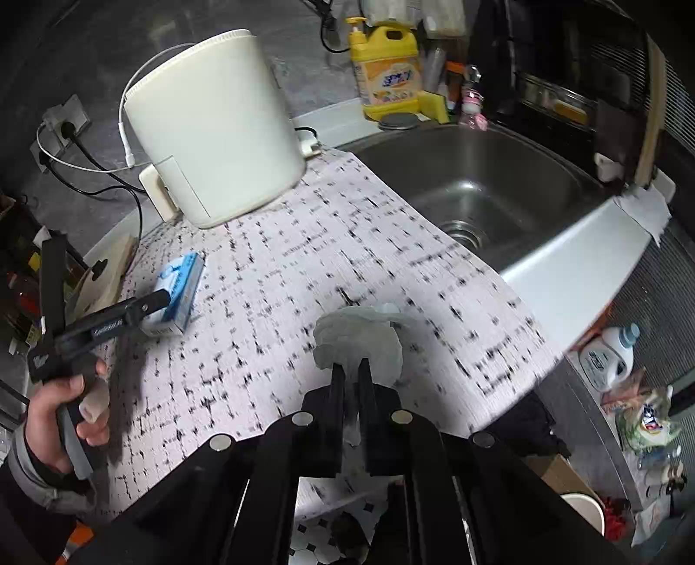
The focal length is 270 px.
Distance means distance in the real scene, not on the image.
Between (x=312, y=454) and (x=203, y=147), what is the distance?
1.082 feet

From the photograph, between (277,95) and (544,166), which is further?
(544,166)

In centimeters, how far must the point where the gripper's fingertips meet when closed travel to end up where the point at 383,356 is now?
2.0

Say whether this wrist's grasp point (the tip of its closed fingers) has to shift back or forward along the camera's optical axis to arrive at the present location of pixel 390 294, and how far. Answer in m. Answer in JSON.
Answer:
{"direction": "forward", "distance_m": 0.090}

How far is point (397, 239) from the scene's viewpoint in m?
0.251

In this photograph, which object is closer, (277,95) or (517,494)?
(517,494)

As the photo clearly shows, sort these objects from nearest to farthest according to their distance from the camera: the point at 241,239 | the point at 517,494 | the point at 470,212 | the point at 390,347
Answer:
the point at 517,494 < the point at 390,347 < the point at 241,239 < the point at 470,212

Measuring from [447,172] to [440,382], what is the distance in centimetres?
47.0

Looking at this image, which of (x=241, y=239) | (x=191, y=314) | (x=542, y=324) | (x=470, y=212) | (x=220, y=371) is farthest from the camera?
(x=470, y=212)

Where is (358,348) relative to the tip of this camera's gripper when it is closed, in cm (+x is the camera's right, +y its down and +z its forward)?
(0.5, -1.1, 0.4)

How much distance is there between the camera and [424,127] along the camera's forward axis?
1.382ft

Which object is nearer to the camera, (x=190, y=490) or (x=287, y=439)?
(x=190, y=490)

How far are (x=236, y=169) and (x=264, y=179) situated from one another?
0.136 feet

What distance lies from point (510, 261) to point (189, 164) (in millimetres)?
372

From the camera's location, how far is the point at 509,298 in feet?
0.616

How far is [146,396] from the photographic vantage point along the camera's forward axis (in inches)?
8.45

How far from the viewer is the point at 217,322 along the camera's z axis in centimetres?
24.9

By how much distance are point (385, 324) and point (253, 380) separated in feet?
0.413

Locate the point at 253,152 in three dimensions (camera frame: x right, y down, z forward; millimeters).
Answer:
(-116, -180, 282)

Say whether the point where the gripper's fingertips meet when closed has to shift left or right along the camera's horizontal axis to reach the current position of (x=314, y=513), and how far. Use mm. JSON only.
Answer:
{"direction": "left", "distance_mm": 23}

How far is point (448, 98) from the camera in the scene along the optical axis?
48.0 cm

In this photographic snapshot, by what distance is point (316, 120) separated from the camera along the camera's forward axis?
0.476m

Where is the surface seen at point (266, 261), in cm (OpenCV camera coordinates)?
(-8.8, -3.9, 28.2)

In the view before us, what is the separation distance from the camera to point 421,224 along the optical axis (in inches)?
10.38

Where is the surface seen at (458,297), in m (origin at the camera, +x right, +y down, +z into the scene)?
(0.088, -0.001, 0.200)

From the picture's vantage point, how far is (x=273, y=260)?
281mm

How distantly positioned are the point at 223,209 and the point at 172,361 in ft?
0.680
